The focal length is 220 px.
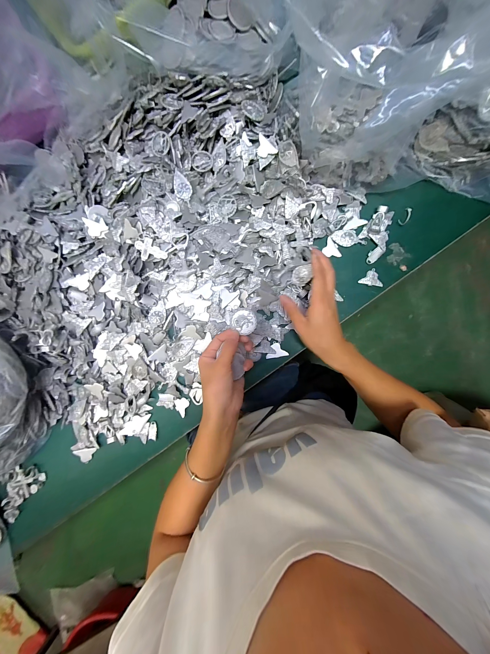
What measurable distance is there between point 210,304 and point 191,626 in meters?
0.324

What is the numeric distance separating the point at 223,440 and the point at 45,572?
1.737 m

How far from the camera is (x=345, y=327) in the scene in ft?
3.384

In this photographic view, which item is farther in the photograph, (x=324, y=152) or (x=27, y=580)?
(x=27, y=580)

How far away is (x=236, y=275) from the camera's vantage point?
0.347 metres

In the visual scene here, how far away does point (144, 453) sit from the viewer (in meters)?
0.375

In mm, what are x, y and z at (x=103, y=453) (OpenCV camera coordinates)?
(-251, 225, 387)

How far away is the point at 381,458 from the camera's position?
203 millimetres

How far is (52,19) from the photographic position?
0.336m

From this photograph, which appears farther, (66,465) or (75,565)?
(75,565)

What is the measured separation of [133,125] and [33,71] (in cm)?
16.5

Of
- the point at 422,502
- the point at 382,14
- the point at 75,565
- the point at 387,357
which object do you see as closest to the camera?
the point at 422,502

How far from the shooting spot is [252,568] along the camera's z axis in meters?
0.176

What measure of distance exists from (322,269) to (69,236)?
405mm

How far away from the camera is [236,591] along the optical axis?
0.169 metres

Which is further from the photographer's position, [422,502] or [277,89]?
[277,89]

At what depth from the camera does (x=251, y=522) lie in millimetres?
204

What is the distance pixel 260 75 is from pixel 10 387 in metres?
0.606

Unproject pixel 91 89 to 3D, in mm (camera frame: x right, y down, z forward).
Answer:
(-245, -378, 348)

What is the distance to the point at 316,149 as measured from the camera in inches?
13.02

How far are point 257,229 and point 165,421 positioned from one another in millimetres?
357

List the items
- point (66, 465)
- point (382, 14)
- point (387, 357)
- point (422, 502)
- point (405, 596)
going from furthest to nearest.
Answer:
point (387, 357) → point (66, 465) → point (382, 14) → point (422, 502) → point (405, 596)

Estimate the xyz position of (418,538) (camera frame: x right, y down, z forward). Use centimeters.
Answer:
(12.2, 14.8, 15.3)
